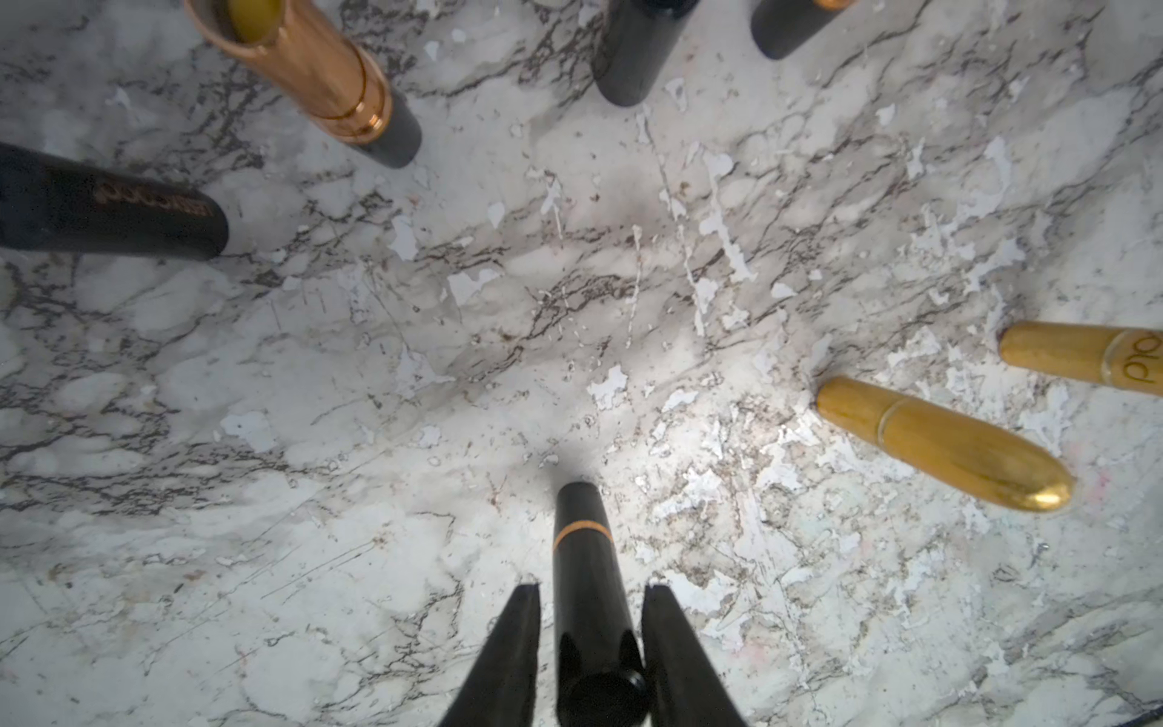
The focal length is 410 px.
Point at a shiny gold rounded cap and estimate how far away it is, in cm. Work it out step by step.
Location: (979, 458)
Edge pixels: (932, 475), (957, 413)
Span in pixels = √((957 - 932)² + (475 - 413)²) = 67 px
True span ≈ 1.8 cm
Distance = focal length · true span / span in pixels = 410 · 1.8 / 67 = 11.0 cm
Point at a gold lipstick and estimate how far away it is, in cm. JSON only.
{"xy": [280, 36], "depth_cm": 6.7}
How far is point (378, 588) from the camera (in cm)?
15.7
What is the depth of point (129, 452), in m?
0.137
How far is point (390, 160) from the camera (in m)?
0.121
